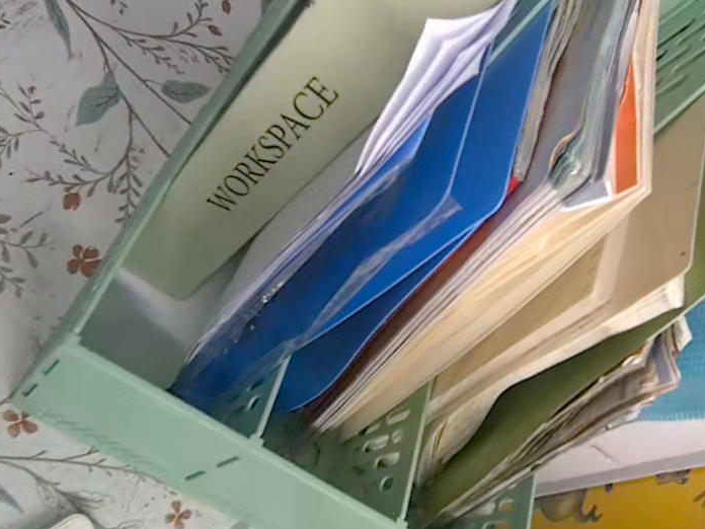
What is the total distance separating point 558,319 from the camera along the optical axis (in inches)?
10.56

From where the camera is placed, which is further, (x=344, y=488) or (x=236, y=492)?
(x=344, y=488)

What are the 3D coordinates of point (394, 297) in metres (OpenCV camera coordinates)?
(0.018, 0.012, 0.267)

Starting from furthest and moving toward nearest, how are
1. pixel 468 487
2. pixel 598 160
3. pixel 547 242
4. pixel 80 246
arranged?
1. pixel 80 246
2. pixel 468 487
3. pixel 547 242
4. pixel 598 160

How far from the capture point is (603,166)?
0.19m

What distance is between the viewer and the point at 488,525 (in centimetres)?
38.4

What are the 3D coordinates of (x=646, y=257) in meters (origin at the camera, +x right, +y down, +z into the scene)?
(0.109, -0.002, 0.240)

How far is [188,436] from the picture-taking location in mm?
296

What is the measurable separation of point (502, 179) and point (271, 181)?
11.0 centimetres

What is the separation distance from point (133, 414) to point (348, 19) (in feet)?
0.58

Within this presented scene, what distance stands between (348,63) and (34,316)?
0.21 meters

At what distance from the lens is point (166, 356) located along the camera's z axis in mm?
372

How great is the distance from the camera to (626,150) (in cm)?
20.5

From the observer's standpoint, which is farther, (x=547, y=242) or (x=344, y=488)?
(x=344, y=488)

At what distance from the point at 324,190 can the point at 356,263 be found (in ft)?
0.10

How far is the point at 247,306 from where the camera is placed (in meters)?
0.27

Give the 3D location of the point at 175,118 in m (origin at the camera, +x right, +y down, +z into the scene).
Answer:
(-0.104, -0.083, 0.432)

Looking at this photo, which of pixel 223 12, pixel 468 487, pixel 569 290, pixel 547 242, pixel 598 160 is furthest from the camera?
pixel 223 12

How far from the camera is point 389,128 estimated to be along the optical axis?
187mm

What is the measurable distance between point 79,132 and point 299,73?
20.2 cm

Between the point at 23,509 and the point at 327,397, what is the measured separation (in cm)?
14.0

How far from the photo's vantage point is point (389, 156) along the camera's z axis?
0.19m

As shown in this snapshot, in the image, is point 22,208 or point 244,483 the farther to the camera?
point 22,208
